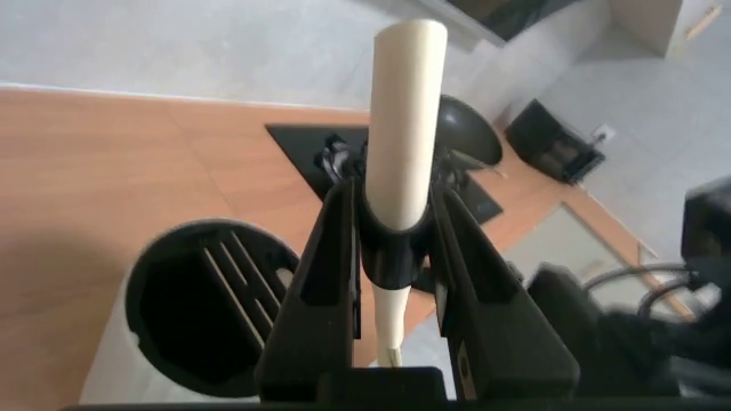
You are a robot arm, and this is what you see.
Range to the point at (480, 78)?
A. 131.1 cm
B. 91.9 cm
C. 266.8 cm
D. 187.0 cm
A.
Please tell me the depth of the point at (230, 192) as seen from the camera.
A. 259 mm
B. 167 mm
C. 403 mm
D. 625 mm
D.
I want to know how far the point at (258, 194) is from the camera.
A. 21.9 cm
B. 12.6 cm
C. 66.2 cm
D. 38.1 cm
C.
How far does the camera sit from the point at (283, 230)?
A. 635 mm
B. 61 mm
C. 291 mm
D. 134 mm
A.
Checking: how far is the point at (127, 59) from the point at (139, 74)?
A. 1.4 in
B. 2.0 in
A.
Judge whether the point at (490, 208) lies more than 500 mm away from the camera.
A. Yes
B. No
A.
